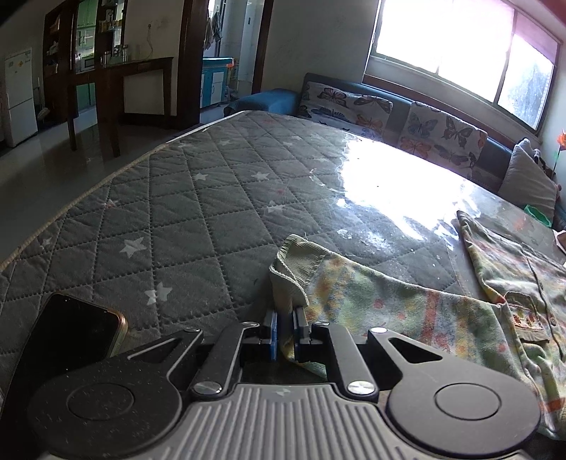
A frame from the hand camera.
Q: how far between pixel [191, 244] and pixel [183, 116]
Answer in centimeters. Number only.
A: 257.3
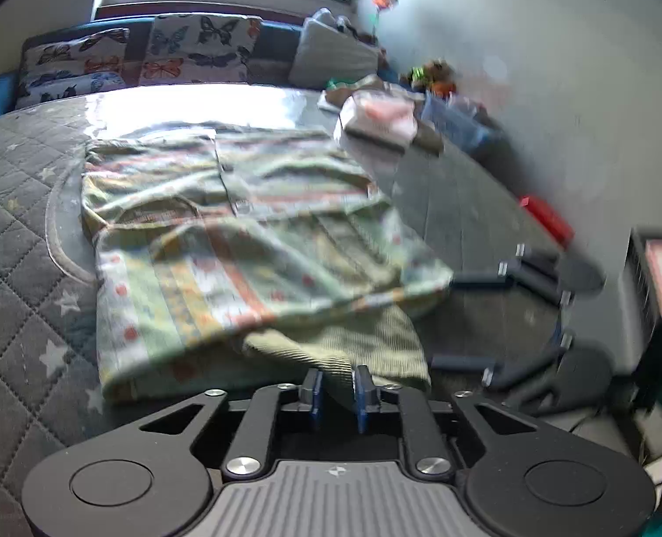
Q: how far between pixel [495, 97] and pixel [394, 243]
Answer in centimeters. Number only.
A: 183.0
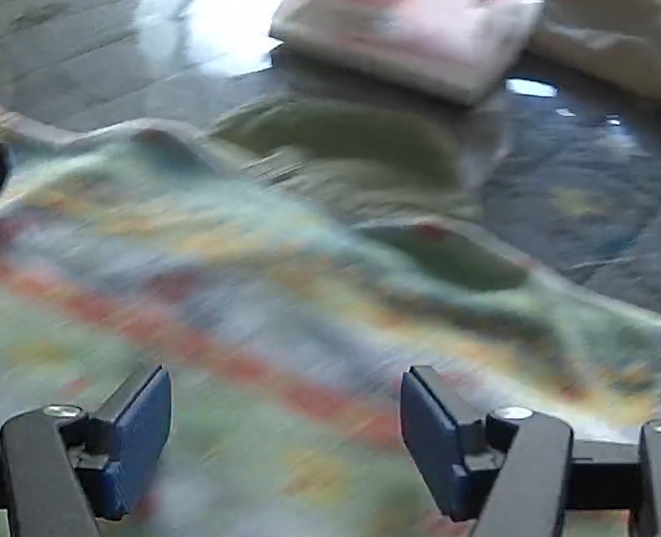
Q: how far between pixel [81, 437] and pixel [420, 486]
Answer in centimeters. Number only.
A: 9.6
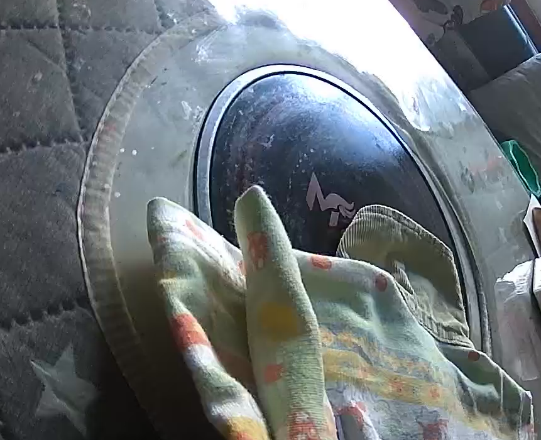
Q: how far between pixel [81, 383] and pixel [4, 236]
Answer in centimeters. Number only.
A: 5.0
